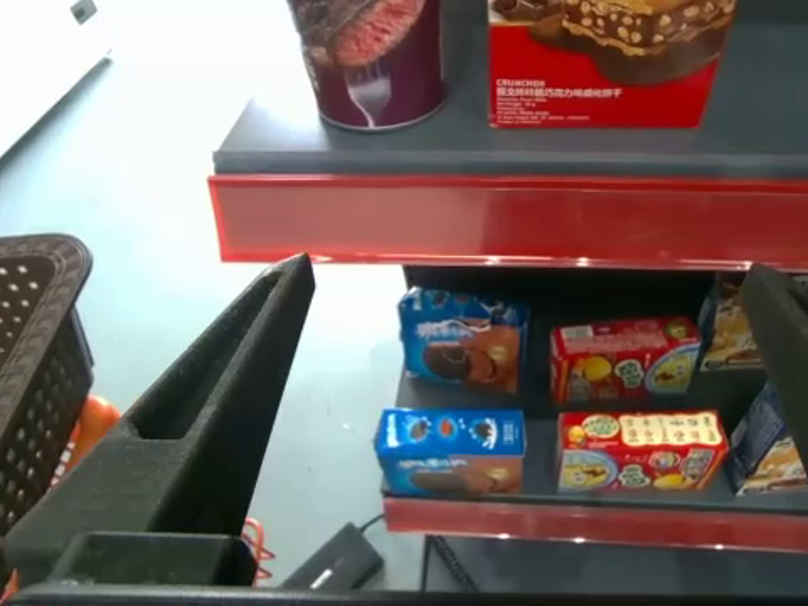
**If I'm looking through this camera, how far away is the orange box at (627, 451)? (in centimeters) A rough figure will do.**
The orange box at (627, 451) sits about 50 cm away.

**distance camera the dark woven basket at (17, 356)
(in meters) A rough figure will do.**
Close to 0.27 m.

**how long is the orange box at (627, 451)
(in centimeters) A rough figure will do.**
Best guess, 15 cm.

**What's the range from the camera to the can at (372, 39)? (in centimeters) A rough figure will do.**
23 cm from the camera.

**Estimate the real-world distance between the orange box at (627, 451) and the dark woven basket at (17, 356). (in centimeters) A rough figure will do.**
Roughly 44 cm in a straight line.

